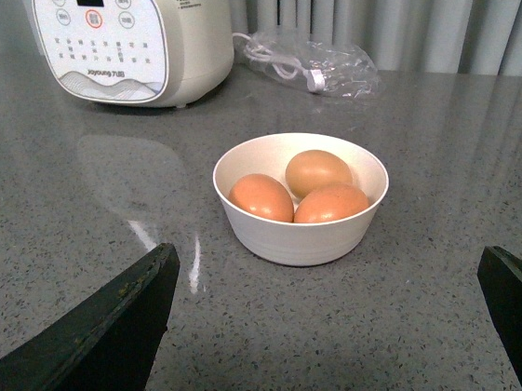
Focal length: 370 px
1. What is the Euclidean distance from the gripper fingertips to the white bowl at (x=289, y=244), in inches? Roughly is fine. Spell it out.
Five inches
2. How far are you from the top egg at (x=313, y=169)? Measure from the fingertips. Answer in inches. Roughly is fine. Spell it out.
Seven inches
